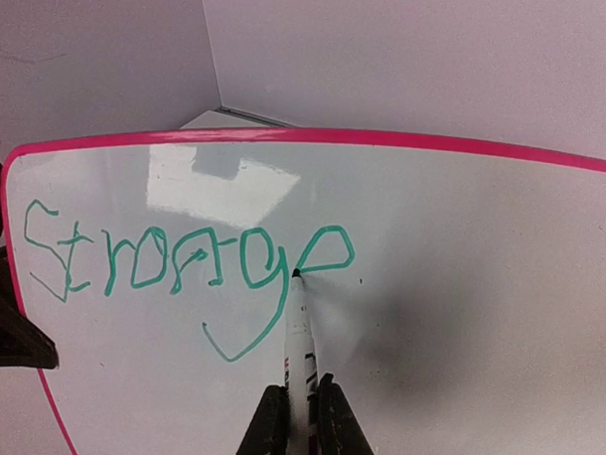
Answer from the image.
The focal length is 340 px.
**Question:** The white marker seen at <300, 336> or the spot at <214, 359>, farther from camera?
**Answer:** spot at <214, 359>

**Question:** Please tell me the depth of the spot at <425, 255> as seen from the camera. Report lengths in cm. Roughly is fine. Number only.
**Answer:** 13

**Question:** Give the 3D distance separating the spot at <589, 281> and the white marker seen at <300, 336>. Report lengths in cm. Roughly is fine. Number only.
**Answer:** 14

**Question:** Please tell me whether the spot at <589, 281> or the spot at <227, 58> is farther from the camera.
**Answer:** spot at <227, 58>

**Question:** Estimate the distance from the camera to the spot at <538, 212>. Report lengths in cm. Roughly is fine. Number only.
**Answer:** 12

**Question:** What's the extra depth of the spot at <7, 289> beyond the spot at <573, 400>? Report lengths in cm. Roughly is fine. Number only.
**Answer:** 3

